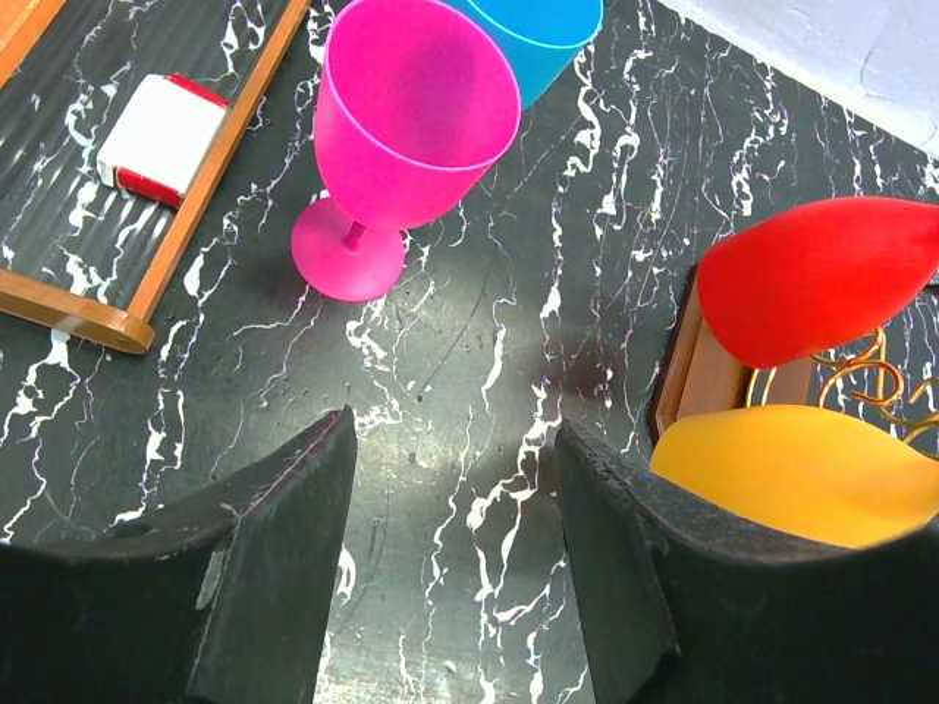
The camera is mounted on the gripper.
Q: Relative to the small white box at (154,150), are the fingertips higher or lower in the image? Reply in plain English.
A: The fingertips are lower in the image.
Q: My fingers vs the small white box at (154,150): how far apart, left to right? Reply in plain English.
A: 174 millimetres left to line up with the small white box.
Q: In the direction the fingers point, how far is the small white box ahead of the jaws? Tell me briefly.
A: 217 millimetres.
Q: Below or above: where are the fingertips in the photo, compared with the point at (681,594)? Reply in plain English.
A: In the photo, the fingertips are above the point at (681,594).
